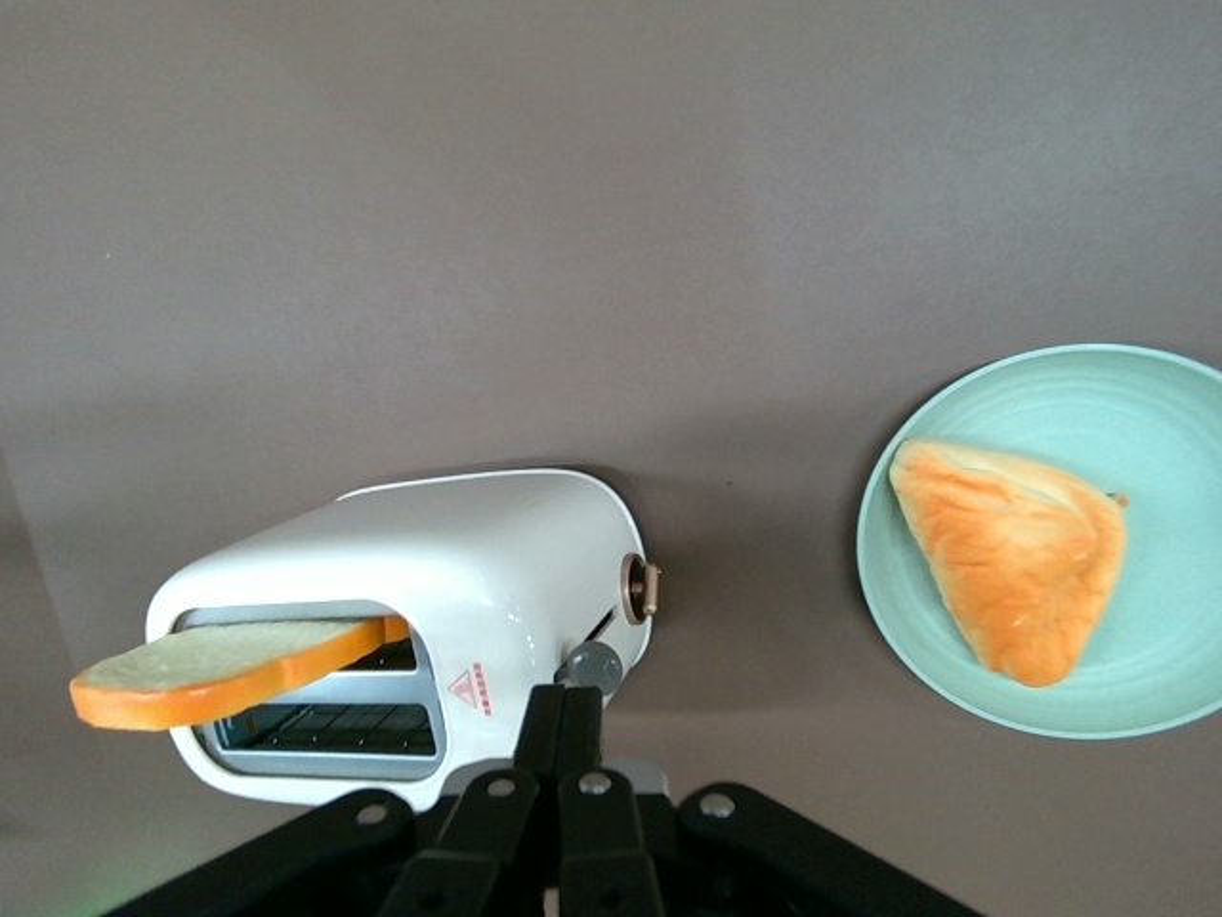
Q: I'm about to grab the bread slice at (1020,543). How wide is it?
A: That'd be about 0.108 m.
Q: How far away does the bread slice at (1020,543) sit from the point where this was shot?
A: It's 0.334 m away.
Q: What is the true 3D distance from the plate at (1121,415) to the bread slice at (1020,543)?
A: approx 0.082 m
